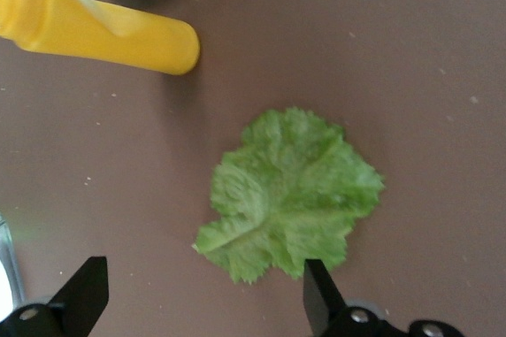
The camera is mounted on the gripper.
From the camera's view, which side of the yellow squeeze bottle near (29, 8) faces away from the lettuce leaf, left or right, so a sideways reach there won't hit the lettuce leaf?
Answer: left
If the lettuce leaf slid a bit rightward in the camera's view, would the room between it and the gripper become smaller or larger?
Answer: larger
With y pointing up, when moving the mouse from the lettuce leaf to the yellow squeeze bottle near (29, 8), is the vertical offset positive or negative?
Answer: positive
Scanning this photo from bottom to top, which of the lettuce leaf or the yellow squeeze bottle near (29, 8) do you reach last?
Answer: the yellow squeeze bottle
